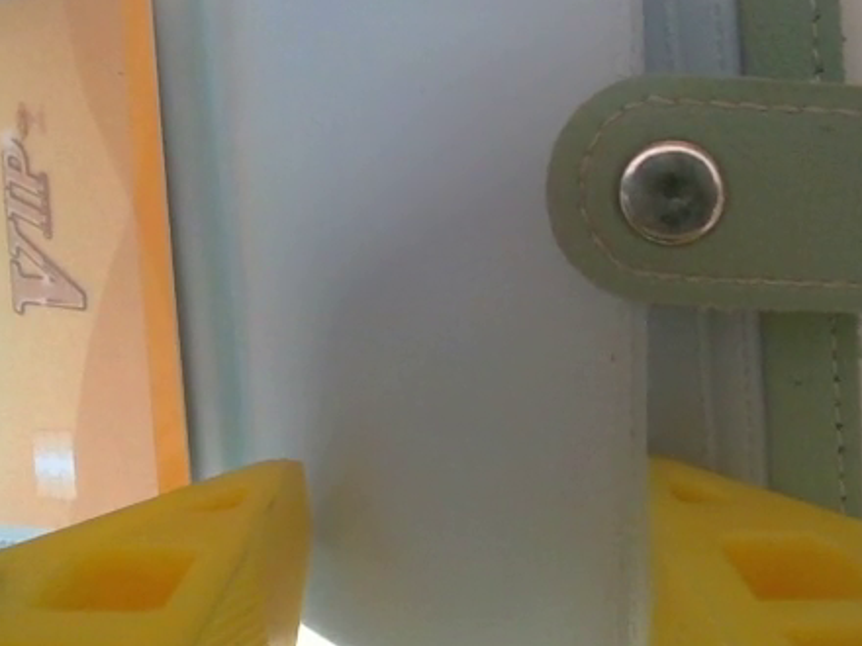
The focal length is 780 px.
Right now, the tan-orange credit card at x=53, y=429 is 2.8 inches from the gripper tips.
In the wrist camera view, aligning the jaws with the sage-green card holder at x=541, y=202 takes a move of 0.4 inches right and 1.4 inches up.
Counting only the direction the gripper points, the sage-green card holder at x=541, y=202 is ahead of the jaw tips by 0.3 inches.
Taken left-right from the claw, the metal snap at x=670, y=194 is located 0.8 inches right.
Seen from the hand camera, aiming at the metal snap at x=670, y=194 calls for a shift up.
